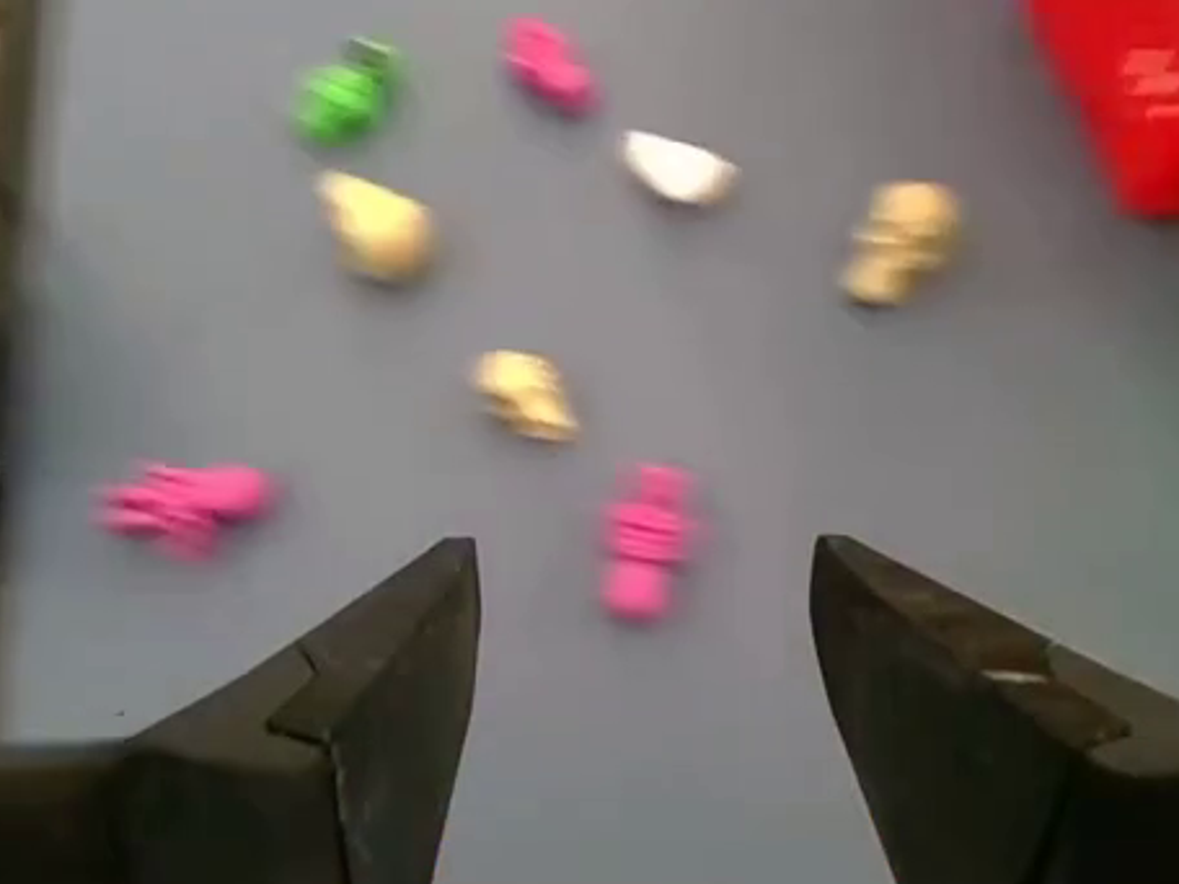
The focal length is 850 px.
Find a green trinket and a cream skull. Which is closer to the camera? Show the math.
Green trinket: pixel (345, 94), depth ≈ 23.7 cm
Cream skull: pixel (526, 394), depth ≈ 19.8 cm
Comparison: 19.8 < 23.7
Answer: cream skull
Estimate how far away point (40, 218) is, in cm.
23.7
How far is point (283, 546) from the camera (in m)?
0.197
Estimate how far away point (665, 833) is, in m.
0.172
